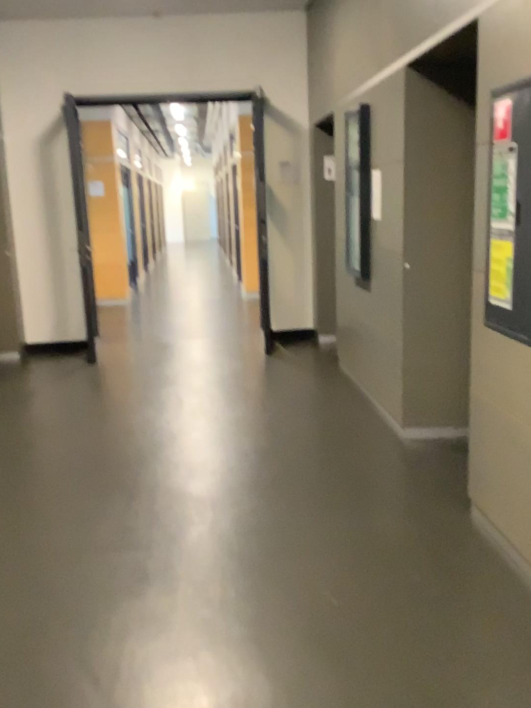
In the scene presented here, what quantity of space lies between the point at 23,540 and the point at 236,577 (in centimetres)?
103

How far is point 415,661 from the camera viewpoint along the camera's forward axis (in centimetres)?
239

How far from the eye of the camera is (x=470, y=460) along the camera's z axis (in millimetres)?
3443

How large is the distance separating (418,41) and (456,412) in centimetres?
202

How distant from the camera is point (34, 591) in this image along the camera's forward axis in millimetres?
2898

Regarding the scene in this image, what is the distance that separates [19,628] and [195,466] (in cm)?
170

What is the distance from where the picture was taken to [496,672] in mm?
2324

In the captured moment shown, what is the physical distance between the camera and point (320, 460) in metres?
4.28

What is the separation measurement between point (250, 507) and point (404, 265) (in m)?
1.66

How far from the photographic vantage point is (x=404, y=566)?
3013mm

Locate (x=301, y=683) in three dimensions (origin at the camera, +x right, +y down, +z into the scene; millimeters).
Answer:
(110, 991, 2302)

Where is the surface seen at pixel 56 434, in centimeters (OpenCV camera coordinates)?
(-135, 52, 492)

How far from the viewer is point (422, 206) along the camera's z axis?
14.1 feet

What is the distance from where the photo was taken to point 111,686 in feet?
7.59

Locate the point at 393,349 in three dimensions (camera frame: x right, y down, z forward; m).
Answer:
(0.75, -0.02, 4.55)

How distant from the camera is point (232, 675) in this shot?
235 cm
